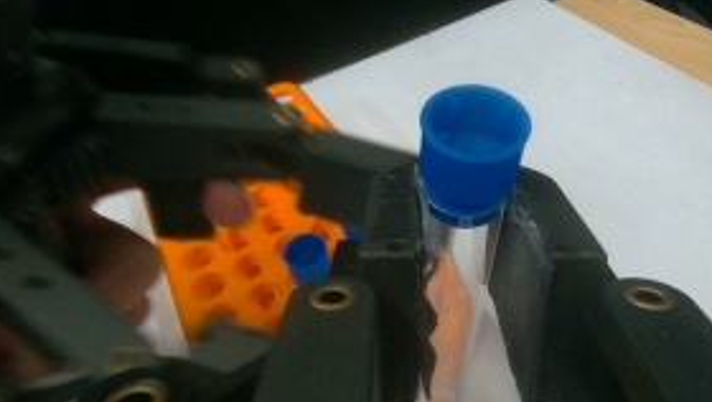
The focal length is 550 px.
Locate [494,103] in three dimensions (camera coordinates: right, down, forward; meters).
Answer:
(0.017, -0.012, 0.067)

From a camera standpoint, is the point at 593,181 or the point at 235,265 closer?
the point at 235,265

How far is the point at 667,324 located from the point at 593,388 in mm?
17

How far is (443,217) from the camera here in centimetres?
7.4

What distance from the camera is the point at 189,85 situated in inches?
5.96

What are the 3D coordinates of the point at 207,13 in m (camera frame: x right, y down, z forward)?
(-0.253, -0.321, 0.961)

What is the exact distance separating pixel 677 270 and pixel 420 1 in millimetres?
1030

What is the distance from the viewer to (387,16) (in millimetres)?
1174

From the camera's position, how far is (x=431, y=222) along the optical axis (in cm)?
7.7

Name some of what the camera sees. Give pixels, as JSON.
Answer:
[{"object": "clear tube", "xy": [453, 296]}]

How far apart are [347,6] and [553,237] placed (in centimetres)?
110.4

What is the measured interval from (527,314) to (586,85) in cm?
40.0

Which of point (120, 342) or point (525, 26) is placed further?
point (525, 26)

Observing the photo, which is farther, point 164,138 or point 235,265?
point 235,265

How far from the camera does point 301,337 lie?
6.2 cm

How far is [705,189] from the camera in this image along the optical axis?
13.02 inches

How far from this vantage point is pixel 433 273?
0.083 metres

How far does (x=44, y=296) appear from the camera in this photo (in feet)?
0.342
